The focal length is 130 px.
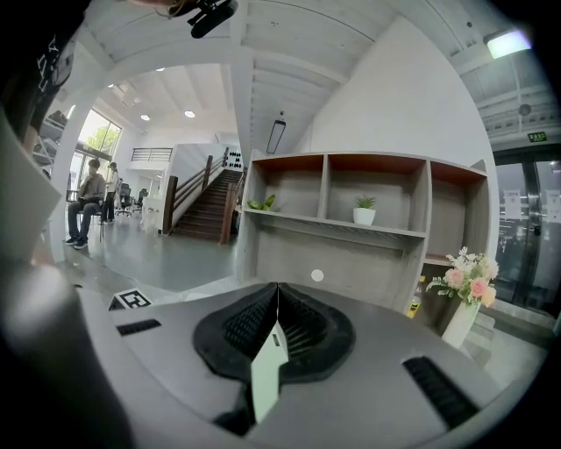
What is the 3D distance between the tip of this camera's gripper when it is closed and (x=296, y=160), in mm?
445

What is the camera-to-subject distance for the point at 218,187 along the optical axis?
4.23 metres

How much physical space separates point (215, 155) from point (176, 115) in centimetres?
221.6

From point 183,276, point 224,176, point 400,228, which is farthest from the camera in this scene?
point 224,176

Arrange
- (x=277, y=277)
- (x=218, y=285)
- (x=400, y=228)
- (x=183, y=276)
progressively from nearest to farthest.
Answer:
(x=400, y=228) < (x=218, y=285) < (x=277, y=277) < (x=183, y=276)

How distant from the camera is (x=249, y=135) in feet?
8.90

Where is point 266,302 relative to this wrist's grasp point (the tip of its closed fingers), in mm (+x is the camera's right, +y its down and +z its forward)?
(-4, 8, -18)

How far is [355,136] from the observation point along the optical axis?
954 millimetres

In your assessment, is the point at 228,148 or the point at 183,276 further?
the point at 228,148

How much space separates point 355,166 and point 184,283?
178.9 centimetres

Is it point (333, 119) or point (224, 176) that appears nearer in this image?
point (333, 119)

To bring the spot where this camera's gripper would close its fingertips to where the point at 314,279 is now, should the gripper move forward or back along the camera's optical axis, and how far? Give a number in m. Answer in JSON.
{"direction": "forward", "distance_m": 0.399}

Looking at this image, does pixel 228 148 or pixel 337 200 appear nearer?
pixel 337 200

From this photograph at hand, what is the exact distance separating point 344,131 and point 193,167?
3.72 m

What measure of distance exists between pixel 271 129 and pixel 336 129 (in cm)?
172.2

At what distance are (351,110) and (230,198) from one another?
8.071 ft

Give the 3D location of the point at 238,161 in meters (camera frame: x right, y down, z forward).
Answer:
(-1.742, -2.438, 5.136)

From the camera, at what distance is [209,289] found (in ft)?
1.46

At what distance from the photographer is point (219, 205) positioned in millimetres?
3599

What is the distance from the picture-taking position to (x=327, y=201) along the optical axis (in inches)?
17.40

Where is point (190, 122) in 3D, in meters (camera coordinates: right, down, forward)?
(-3.205, -3.487, 3.517)

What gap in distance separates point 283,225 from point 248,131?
2.87m

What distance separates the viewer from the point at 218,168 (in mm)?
4658

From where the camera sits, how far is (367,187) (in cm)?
42.5

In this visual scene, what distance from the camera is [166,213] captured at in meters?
2.28

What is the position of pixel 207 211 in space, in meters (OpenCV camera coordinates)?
(-1.979, -0.218, 3.300)

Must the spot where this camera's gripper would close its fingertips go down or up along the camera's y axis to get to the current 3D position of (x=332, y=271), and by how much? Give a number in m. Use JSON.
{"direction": "down", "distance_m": 0.147}
